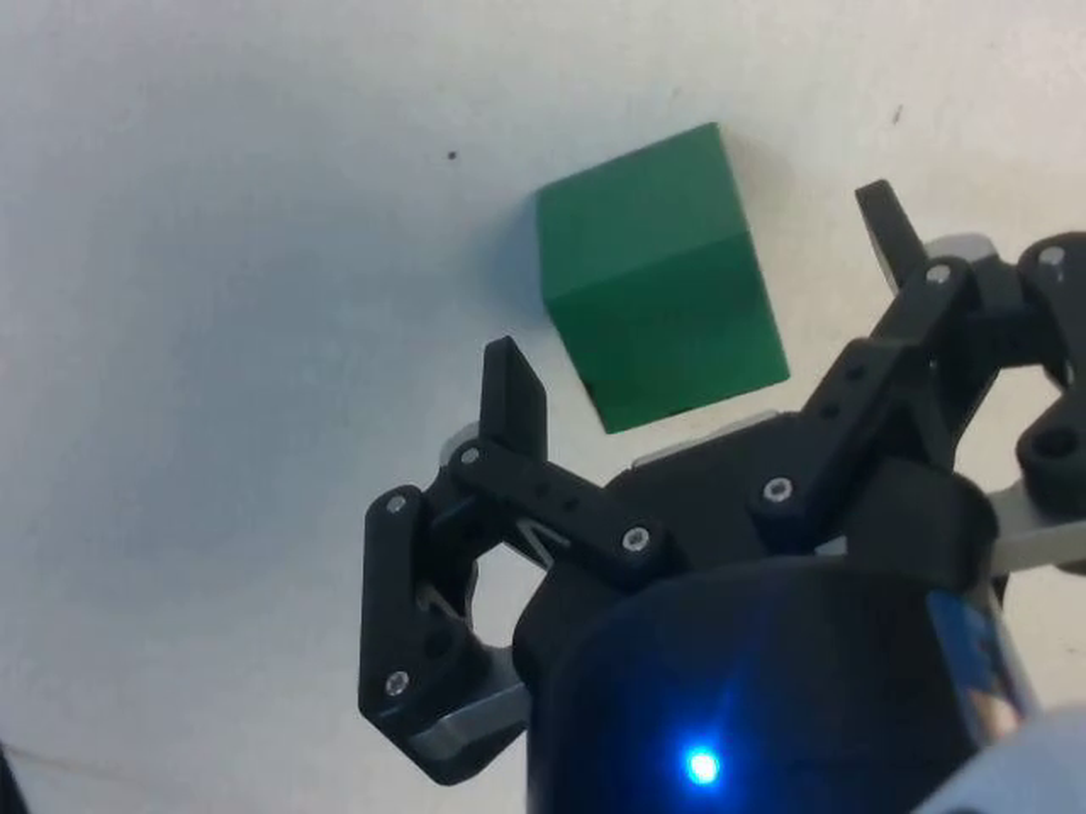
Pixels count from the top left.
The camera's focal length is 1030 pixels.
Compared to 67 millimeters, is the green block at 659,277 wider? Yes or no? no
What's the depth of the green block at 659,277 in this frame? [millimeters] 232 millimeters.
